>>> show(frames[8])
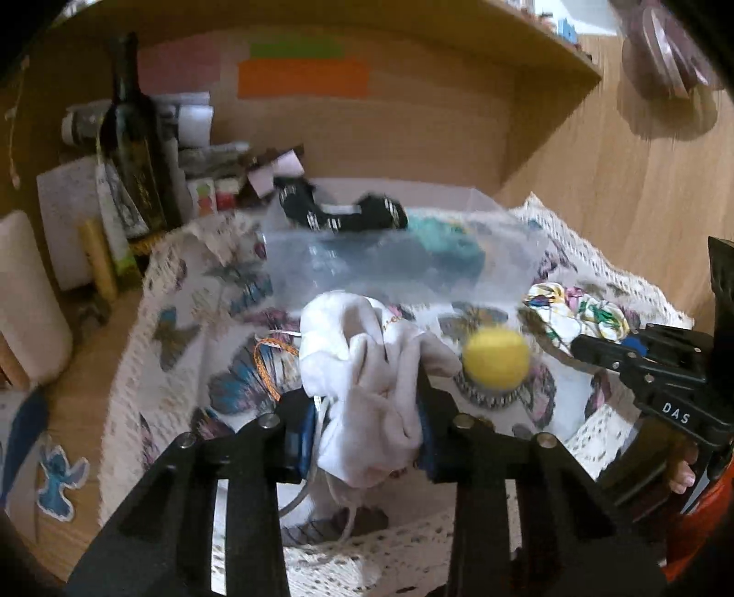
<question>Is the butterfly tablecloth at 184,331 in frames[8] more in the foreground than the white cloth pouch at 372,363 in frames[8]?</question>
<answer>nope</answer>
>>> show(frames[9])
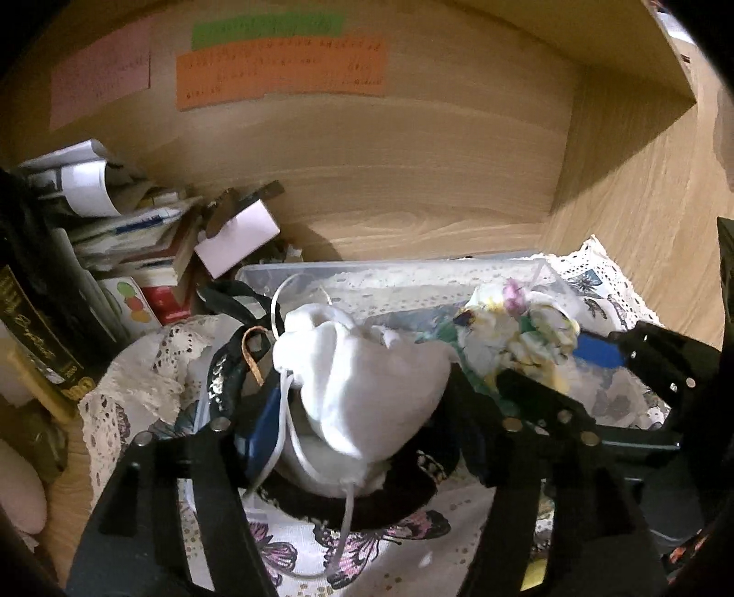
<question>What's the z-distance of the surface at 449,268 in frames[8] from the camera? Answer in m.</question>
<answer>0.236</answer>
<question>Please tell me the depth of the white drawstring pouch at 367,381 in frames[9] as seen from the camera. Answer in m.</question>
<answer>0.090</answer>
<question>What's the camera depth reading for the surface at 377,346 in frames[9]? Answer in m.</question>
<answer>0.101</answer>
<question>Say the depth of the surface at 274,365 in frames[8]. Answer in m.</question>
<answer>0.184</answer>
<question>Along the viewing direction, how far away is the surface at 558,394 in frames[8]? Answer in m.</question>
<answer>0.173</answer>
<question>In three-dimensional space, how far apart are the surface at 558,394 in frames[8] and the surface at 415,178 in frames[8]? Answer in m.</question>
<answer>0.435</answer>
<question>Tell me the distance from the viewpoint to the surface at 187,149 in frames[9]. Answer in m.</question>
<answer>0.210</answer>
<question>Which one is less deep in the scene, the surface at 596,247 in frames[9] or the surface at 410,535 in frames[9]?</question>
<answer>surface at 410,535 in frames[9]</answer>
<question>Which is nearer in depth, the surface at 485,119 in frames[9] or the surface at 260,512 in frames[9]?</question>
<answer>surface at 260,512 in frames[9]</answer>
